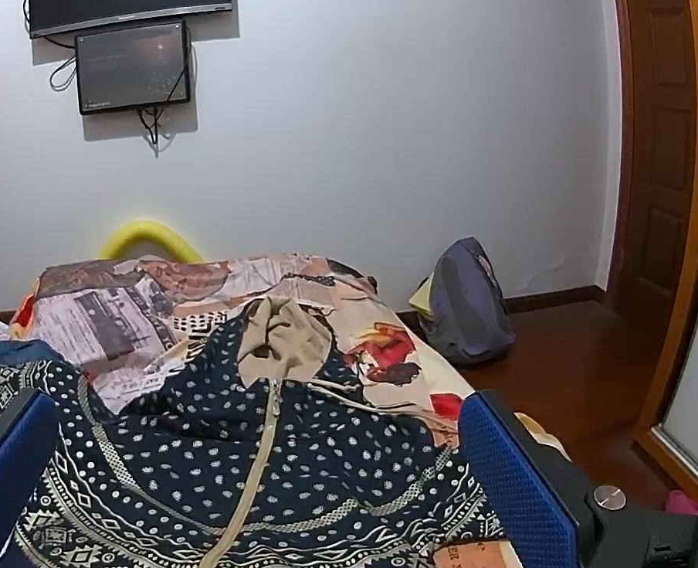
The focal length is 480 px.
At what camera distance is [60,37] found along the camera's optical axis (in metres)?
1.287

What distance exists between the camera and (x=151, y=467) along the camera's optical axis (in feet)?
1.554

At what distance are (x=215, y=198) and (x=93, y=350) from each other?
0.998 metres

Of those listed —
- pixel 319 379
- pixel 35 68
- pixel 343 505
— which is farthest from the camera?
pixel 35 68

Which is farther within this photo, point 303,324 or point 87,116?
point 87,116

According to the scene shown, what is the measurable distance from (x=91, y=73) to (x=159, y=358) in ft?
3.651

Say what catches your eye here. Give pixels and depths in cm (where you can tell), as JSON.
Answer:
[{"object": "wooden door", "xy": [663, 97]}, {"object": "grey backpack", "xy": [470, 302], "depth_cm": 173.7}, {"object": "navy zip-up hooded jacket", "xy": [254, 508], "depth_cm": 43.9}]

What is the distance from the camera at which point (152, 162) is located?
153.9 centimetres

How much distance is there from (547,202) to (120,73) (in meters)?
1.801

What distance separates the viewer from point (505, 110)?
179.7cm

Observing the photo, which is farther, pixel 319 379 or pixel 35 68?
pixel 35 68

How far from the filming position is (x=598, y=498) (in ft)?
0.259

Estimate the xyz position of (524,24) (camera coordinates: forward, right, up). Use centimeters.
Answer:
(169.5, 78.8, 105.0)

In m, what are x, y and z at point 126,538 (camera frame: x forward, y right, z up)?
(0.353, -0.189, -0.235)

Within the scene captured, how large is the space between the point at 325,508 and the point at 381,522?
6.1 cm

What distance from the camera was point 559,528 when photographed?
0.253 ft

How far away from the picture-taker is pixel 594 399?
1487mm

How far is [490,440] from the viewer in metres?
0.109
